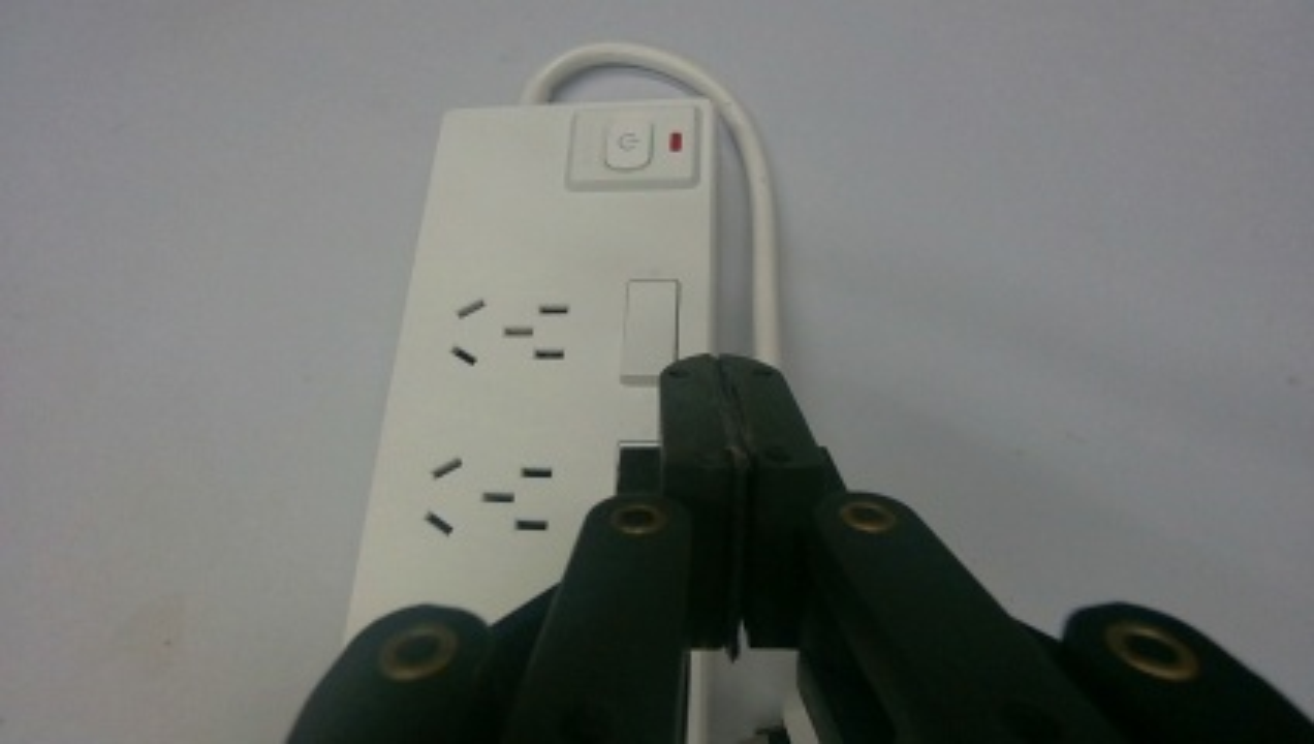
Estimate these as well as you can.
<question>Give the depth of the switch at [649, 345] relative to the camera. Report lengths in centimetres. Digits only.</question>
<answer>17.2</answer>
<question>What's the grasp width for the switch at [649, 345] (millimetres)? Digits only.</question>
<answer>14</answer>
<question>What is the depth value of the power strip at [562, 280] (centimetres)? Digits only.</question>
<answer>18.2</answer>
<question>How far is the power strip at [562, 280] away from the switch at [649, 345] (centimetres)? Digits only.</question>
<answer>3.1</answer>
